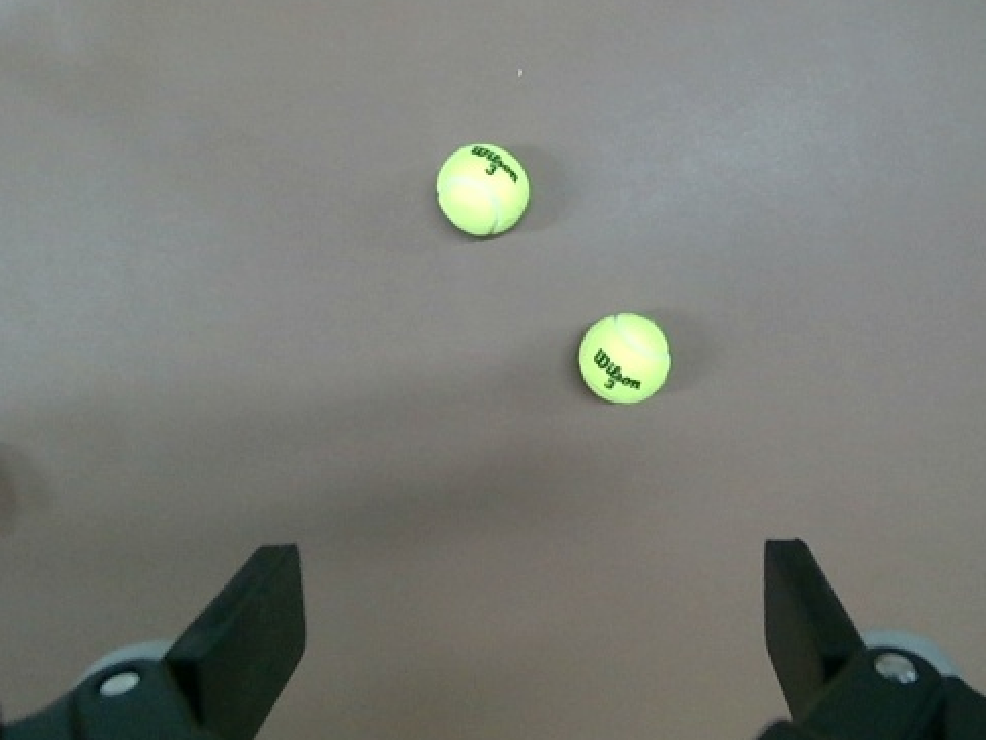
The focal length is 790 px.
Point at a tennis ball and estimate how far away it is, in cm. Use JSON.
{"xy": [484, 190], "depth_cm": 56.8}
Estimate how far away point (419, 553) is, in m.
0.638
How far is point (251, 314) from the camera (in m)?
0.638
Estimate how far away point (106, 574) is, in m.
0.647
